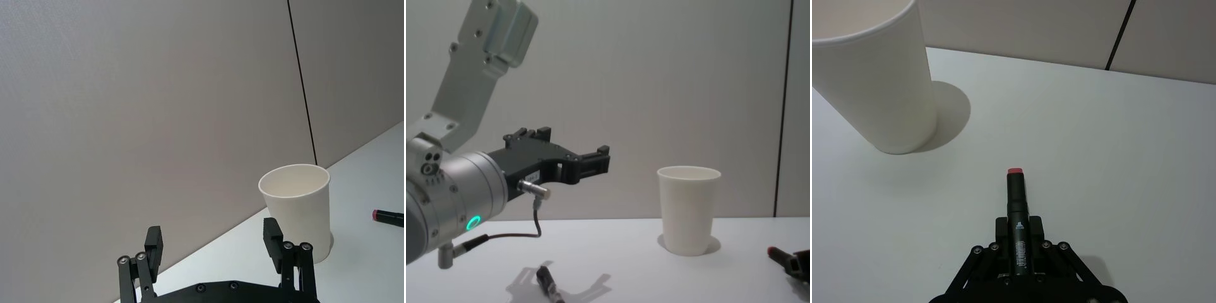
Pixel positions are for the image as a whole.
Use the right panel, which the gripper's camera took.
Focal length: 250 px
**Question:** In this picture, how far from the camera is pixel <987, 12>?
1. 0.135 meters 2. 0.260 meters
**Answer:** 2

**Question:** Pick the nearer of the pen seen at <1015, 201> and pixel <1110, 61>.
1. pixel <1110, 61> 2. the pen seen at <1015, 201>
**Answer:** 2

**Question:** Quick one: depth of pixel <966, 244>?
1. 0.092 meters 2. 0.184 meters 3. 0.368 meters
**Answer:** 2

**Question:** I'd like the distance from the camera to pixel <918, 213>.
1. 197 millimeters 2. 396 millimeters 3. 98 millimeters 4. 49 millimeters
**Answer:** 1

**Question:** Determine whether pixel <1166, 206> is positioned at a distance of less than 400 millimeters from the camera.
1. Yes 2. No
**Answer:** 1

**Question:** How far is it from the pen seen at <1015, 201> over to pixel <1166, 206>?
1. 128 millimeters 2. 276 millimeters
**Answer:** 1

